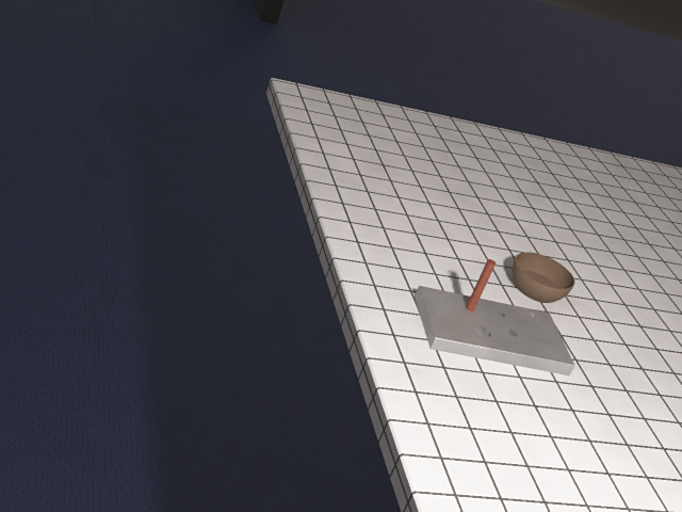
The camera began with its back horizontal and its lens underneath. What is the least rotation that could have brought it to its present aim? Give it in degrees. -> about 61°
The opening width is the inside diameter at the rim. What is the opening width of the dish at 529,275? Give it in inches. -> about 2.9 inches
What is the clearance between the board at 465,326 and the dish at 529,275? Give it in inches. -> about 1.3 inches
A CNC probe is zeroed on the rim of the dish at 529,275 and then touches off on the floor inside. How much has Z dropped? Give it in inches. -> about 0.9 inches
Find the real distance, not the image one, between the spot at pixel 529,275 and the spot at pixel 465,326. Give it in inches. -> about 7.8 inches
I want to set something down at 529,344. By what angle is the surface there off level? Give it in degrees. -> about 0°
